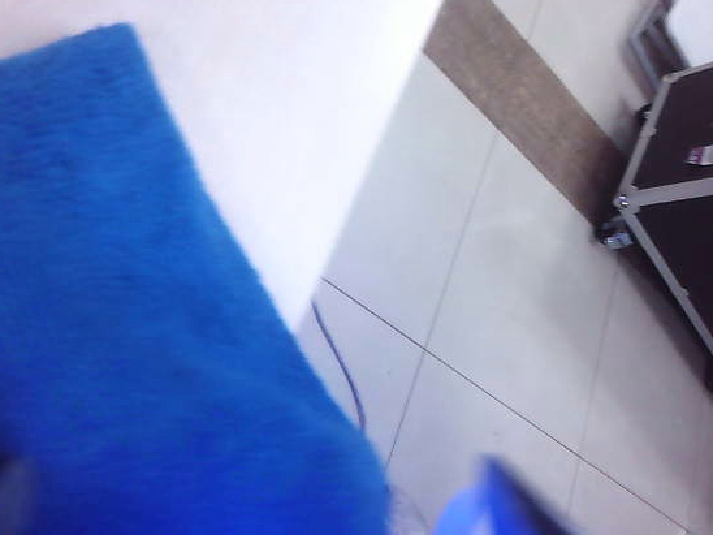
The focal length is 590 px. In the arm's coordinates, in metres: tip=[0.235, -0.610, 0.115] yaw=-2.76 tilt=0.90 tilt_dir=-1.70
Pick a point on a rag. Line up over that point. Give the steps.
Rag: at (77, 327)
Where the gripper would land: (138, 428)
Offset right in the image ≈ -0.017 m
Offset up in the image ≈ 0.023 m
Image right, in the arm's axes = (cos(yaw), sin(yaw)) = (cos(-2.76), sin(-2.76)) = (-0.928, -0.372)
Image up, in the arm's axes = (-sin(yaw), cos(yaw)) = (0.372, -0.928)
Move = offset right × image right + offset up × image up = -0.017 × (-0.928, -0.372) + 0.023 × (0.372, -0.928) = (0.024, -0.015) m
Goal = tip + move = (0.235, -0.610) + (0.024, -0.015) = (0.259, -0.625) m
Length of the move = √(0.024² + (-0.015)²) = 0.028 m
Lined up before the move (within 0.02 m)? 0.028 ≥ 0.02, so no
